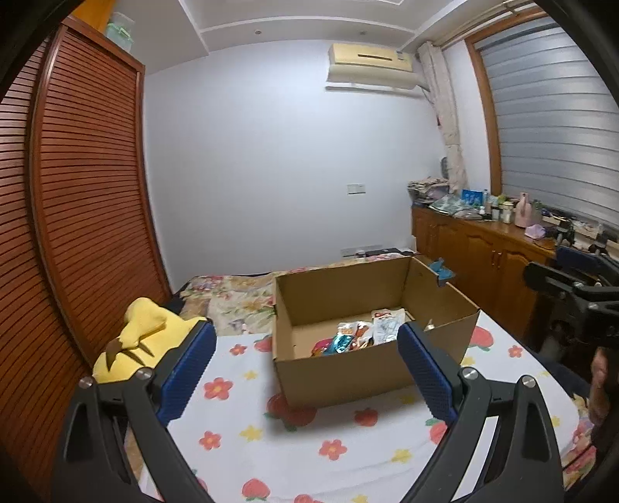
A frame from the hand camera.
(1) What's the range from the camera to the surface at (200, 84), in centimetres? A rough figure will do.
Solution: ~160 centimetres
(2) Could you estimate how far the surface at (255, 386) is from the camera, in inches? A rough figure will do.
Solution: ~14 inches
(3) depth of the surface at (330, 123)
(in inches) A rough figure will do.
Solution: ~75 inches
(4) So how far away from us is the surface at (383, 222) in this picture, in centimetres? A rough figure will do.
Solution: ~226 centimetres
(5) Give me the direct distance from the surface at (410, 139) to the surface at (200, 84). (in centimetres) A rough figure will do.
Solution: ~210 centimetres
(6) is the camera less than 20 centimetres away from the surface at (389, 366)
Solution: no
